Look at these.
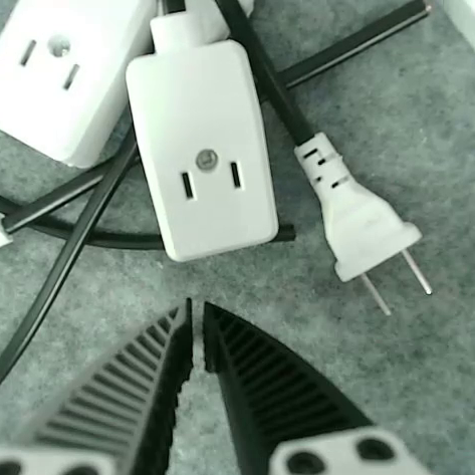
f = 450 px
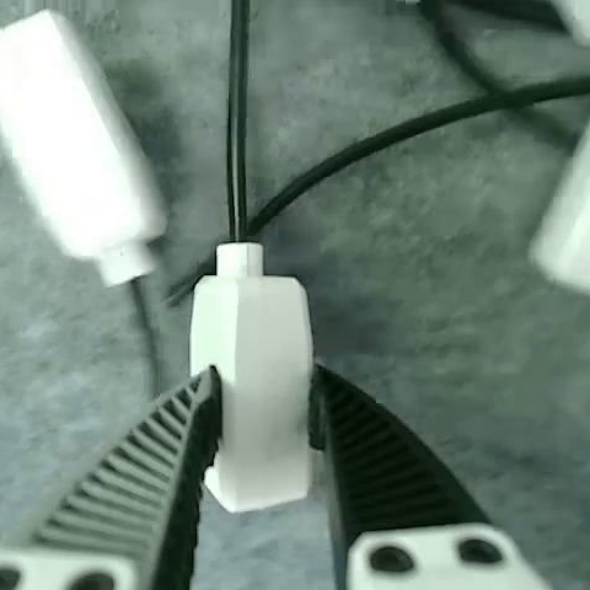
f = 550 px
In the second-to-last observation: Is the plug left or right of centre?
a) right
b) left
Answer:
a
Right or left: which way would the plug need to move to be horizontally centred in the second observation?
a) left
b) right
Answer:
b
